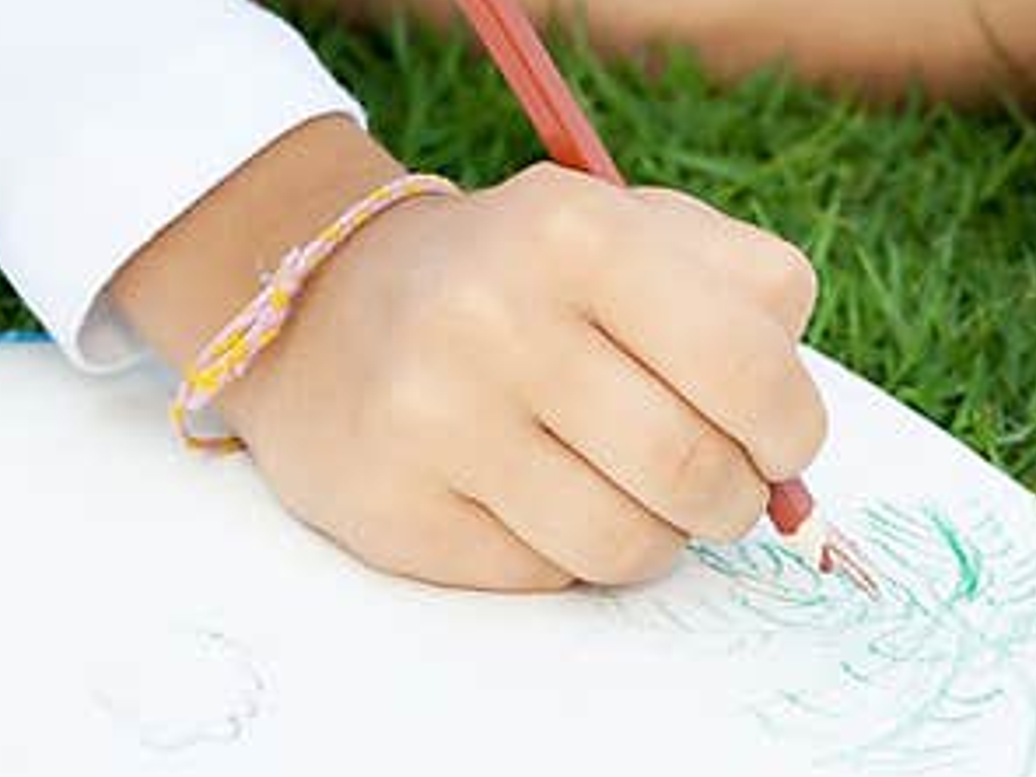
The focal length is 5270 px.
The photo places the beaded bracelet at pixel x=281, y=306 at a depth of 29.9 in.
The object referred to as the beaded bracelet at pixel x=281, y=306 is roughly 2.0 in long.
